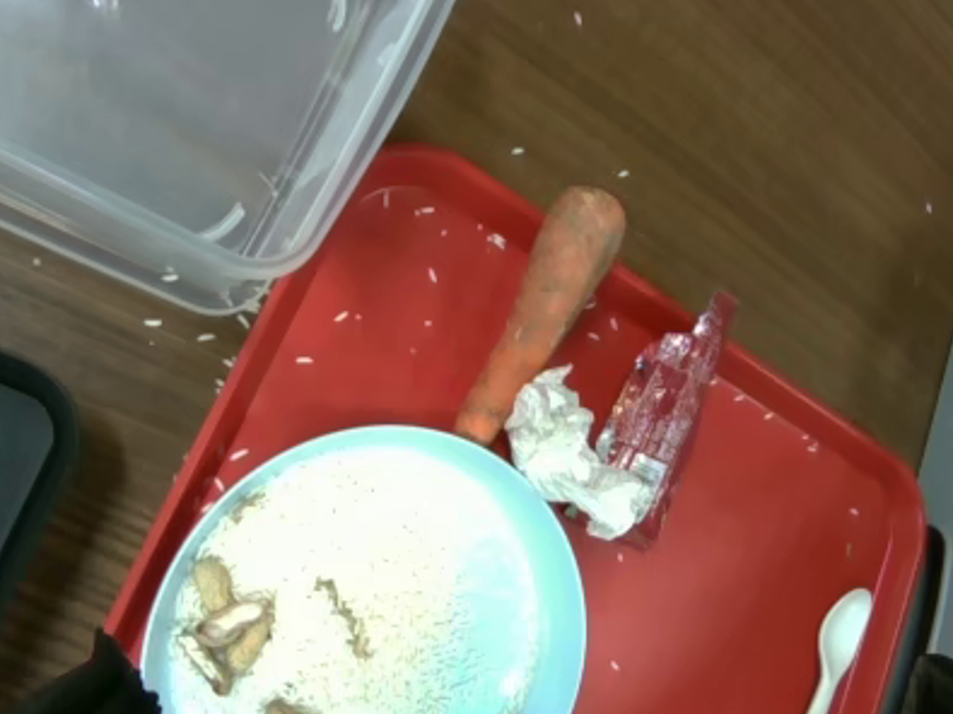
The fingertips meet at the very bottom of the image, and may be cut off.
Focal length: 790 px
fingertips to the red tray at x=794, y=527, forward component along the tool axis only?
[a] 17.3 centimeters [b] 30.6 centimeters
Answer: b
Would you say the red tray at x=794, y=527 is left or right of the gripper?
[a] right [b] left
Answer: a
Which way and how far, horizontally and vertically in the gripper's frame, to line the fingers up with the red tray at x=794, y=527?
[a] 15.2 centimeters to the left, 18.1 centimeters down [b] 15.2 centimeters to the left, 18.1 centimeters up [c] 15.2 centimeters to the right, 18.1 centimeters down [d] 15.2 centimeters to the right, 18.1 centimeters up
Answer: c
